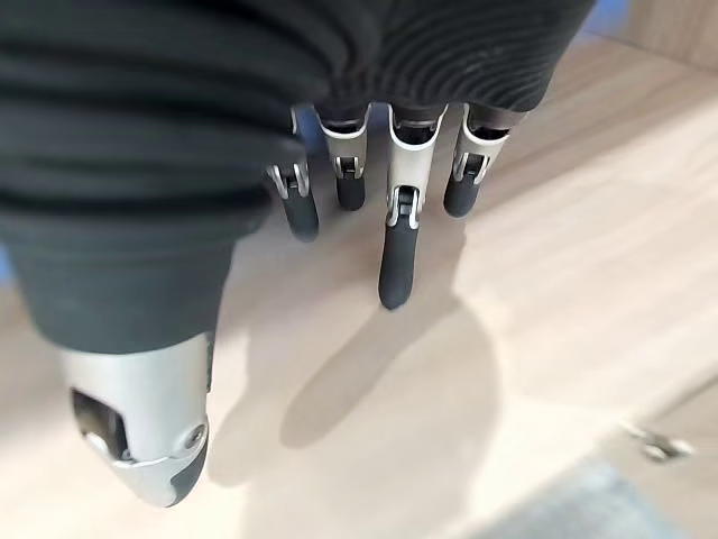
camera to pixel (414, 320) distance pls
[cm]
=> approx. 15.3 cm
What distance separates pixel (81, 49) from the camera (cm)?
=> approx. 4.2 cm
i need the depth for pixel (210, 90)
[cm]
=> approx. 4.9 cm
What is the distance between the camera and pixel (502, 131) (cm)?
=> approx. 13.1 cm
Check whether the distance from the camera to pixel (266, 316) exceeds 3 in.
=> yes
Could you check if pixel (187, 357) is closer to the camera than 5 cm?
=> no
